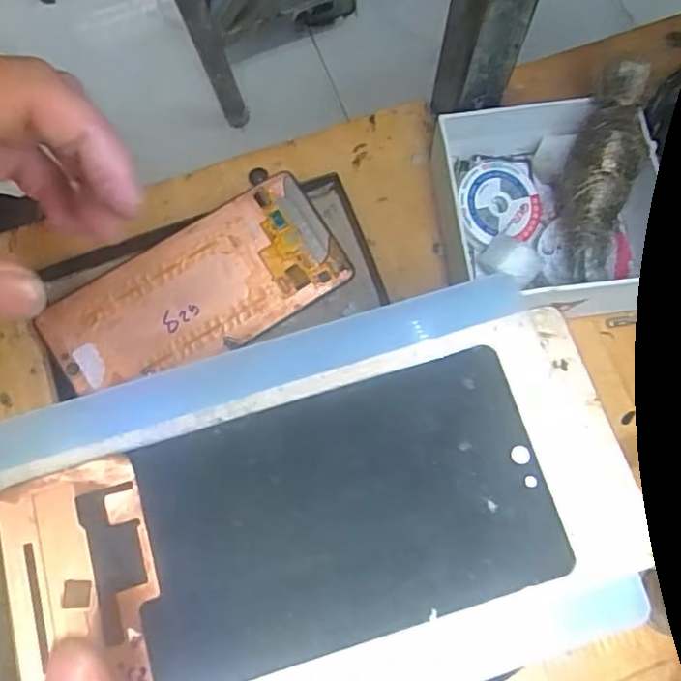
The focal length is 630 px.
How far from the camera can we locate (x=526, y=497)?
17.7cm

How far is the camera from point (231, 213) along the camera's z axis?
329 millimetres

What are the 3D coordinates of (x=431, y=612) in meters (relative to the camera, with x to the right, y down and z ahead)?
(0.025, 0.074, 0.170)

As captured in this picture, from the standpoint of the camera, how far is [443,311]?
0.633ft

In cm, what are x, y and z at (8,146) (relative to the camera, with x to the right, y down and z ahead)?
(-12.0, -7.0, 22.6)

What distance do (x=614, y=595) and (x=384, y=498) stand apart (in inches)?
2.63

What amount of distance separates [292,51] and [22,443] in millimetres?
1157

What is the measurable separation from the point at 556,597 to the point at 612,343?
0.186 m

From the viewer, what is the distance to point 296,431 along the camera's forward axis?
0.604 feet

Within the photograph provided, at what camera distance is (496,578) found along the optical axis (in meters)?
0.172

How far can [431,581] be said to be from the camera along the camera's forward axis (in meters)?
0.172

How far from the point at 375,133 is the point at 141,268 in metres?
0.151

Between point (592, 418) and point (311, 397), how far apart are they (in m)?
0.082

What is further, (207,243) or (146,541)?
(207,243)

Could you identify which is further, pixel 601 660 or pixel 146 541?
pixel 601 660

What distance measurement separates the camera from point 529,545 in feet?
0.570

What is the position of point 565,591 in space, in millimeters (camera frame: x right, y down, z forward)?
(61, 68, 170)

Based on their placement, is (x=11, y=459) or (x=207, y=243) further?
(x=207, y=243)

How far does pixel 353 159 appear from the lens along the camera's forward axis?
0.358 meters

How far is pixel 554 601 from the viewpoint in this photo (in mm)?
170

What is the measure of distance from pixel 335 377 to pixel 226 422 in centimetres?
3.5
